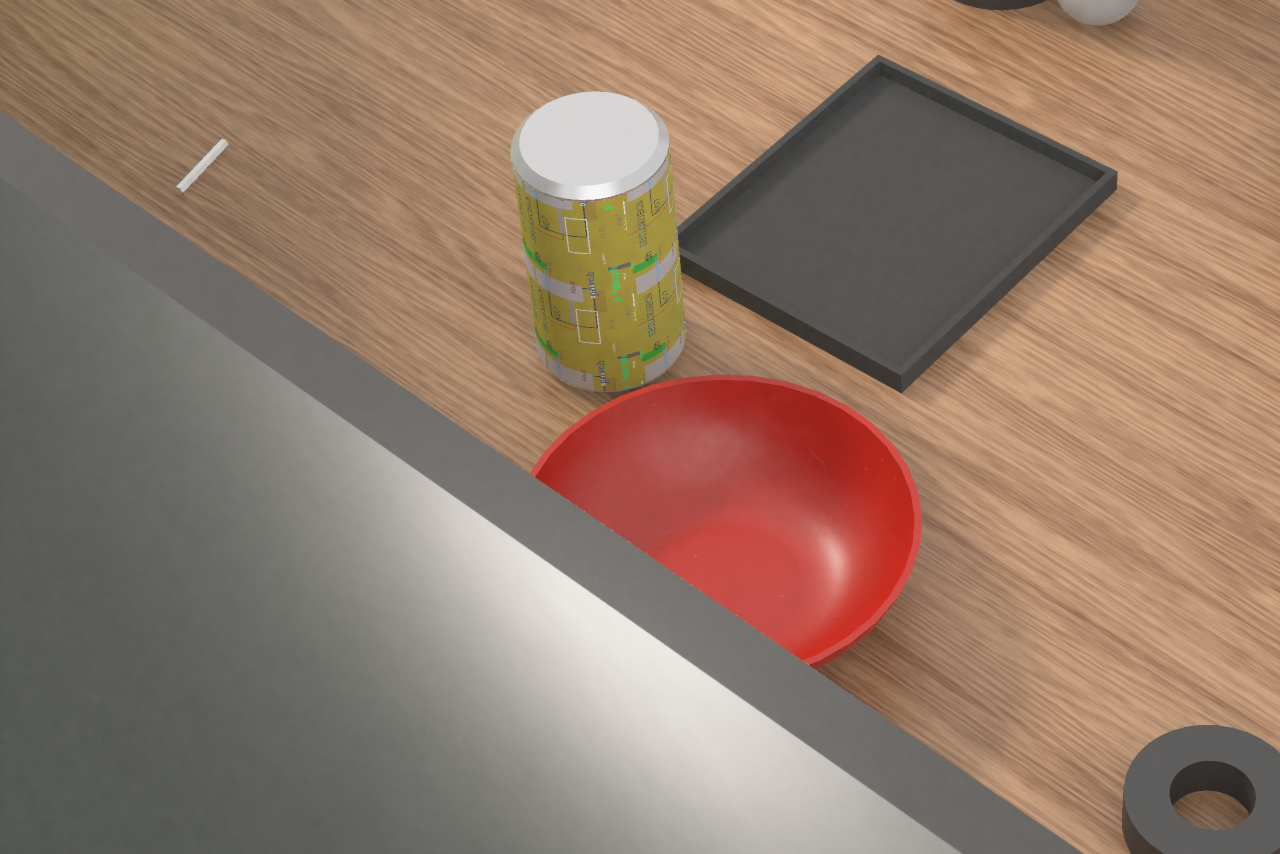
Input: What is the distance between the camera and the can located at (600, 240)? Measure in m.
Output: The depth is 1.31 metres.
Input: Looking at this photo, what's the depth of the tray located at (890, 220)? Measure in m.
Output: Its depth is about 1.44 metres.
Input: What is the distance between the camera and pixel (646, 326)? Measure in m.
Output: Close to 1.36 metres.
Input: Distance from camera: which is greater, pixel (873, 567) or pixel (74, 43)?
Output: Pixel (74, 43), by depth.
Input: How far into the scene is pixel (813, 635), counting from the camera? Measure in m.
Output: Estimated at 1.28 metres.
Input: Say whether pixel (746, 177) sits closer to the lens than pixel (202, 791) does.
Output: no
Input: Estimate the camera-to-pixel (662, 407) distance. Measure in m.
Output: Roughly 1.33 metres.
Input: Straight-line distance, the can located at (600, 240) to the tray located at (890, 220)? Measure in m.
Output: Straight line: 0.18 metres.
